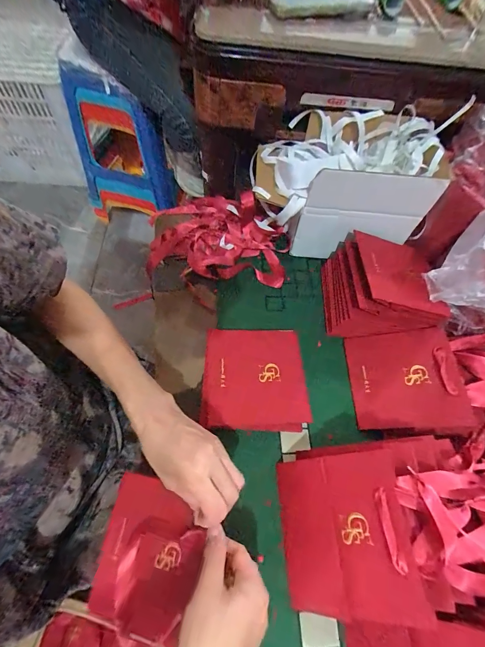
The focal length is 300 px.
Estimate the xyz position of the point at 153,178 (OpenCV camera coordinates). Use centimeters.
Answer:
(-31.1, -50.5, 103.8)

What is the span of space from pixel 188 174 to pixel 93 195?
401 mm

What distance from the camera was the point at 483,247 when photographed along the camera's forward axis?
34.0 cm

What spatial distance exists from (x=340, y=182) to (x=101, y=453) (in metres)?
0.54

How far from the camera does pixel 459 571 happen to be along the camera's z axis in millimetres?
275

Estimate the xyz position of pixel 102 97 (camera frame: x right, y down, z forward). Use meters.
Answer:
(-0.408, -0.656, 0.865)

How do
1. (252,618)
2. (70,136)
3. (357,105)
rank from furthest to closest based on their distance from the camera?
(70,136) > (357,105) > (252,618)

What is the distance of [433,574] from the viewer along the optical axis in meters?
0.26

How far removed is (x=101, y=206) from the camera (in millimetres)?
1162

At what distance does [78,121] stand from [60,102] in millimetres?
202

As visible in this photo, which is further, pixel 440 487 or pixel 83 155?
pixel 83 155

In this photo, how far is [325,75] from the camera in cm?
44.1

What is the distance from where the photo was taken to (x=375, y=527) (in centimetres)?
29.7

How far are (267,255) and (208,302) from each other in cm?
14.5

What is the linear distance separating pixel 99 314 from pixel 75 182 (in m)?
1.23

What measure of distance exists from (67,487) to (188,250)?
398 mm

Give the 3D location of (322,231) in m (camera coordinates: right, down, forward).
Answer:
(0.136, -0.157, 0.506)

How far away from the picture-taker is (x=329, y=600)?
0.30 meters

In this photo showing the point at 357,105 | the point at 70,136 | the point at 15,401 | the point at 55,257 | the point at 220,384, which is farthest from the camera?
the point at 70,136

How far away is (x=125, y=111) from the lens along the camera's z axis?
0.88 metres

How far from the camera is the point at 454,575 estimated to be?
0.898ft

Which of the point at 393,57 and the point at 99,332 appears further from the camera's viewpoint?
the point at 393,57

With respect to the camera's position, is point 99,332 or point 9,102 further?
point 9,102
